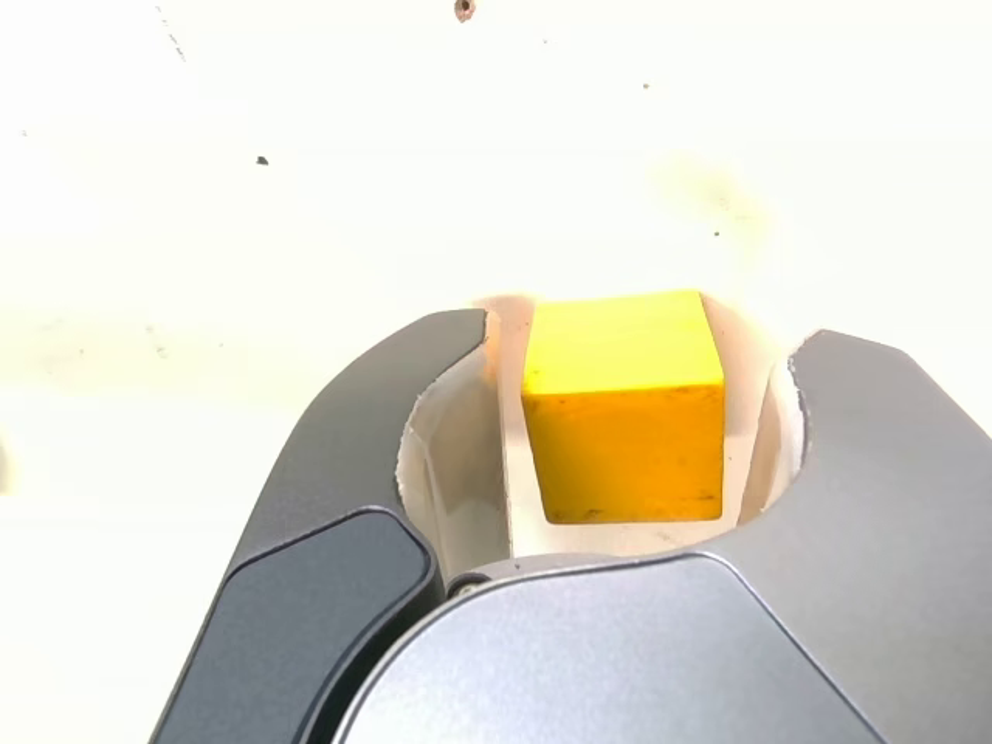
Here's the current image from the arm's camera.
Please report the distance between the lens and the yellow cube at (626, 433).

11.8cm.

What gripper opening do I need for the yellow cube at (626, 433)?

3.8cm.

